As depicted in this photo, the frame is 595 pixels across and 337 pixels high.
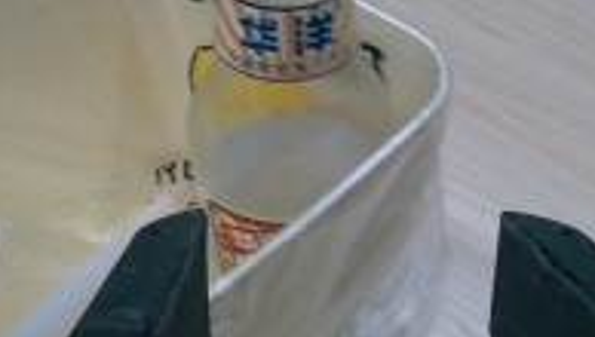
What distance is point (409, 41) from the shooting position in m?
0.20

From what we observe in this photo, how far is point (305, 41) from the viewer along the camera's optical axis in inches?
6.30

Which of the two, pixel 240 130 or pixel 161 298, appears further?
pixel 240 130

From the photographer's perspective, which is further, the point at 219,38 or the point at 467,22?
the point at 467,22

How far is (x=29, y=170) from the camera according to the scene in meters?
0.27

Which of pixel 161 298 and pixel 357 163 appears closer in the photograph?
pixel 161 298

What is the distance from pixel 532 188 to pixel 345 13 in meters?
0.22

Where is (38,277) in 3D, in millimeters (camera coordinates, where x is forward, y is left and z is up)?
(201, 79, -33)

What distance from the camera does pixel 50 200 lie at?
284mm

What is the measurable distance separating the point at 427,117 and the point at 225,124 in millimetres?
53

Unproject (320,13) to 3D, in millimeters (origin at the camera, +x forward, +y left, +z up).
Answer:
(157, -5, 36)

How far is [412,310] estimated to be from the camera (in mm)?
203

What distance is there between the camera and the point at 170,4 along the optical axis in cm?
27.6

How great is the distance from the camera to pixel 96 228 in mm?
310

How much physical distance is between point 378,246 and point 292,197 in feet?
0.09

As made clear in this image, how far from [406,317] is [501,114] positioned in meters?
0.21

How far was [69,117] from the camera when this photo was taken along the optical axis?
0.28 m
